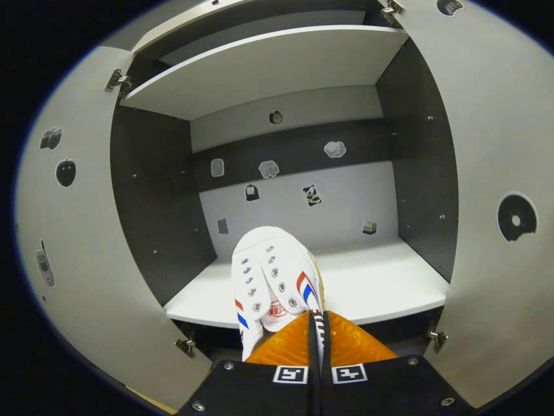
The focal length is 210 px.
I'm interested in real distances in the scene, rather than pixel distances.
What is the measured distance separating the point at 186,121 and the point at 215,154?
151 millimetres

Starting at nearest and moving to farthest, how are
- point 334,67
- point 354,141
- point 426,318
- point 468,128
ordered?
point 468,128, point 426,318, point 334,67, point 354,141

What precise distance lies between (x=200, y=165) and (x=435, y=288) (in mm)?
591

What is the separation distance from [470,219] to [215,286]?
44.2 centimetres

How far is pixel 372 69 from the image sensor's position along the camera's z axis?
30.0 cm

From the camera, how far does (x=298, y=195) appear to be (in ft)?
1.586

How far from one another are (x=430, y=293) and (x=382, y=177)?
0.319m

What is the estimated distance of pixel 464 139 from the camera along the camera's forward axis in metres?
0.121

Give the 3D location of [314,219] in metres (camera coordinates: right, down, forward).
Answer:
(0.091, 0.033, 0.488)

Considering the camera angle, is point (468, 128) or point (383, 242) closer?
point (468, 128)

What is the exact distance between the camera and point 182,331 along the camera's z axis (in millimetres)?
305

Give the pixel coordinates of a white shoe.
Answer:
[273,282]

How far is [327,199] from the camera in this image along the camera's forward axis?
47.1 cm

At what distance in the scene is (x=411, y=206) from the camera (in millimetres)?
339

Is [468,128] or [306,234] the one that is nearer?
[468,128]

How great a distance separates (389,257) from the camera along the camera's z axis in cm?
35.9

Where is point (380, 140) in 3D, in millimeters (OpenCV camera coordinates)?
(235, -183, 412)

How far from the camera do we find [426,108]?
19.3 cm

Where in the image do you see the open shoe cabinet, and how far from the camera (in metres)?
(288, 59), 0.271 metres
